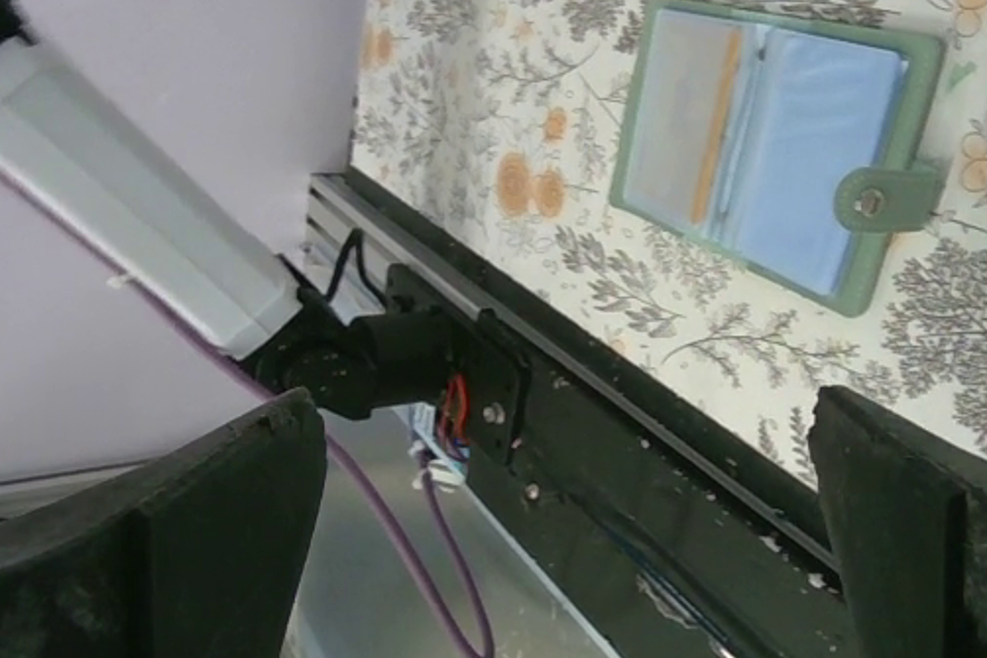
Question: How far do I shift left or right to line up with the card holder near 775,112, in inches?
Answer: 3.2 inches right.

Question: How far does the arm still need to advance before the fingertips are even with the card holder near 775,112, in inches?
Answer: 7.6 inches.

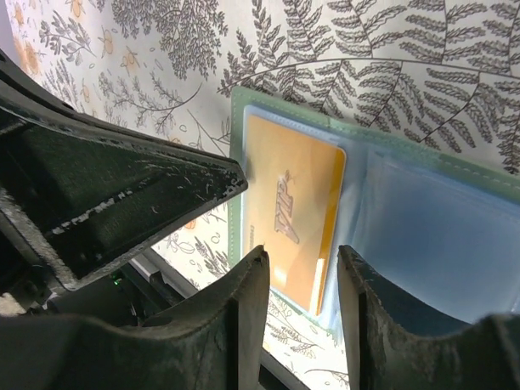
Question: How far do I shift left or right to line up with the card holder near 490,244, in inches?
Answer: 2.4 inches right.

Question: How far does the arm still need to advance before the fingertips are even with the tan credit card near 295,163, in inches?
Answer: 1.4 inches.

